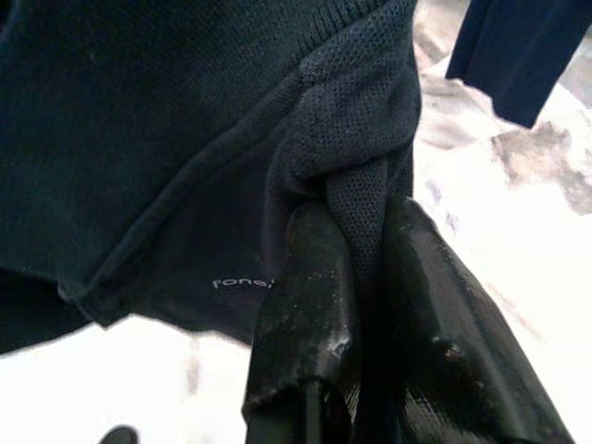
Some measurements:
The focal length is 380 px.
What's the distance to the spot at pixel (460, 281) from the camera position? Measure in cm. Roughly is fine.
I'd estimate 6 cm.
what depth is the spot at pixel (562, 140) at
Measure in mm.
1042 mm or so.
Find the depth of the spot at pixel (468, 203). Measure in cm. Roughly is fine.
It's 93 cm away.
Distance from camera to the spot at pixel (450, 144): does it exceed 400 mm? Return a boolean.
True
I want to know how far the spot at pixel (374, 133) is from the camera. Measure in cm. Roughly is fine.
Looks like 8 cm.
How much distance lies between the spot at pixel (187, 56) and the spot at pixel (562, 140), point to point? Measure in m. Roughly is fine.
approx 1.24 m
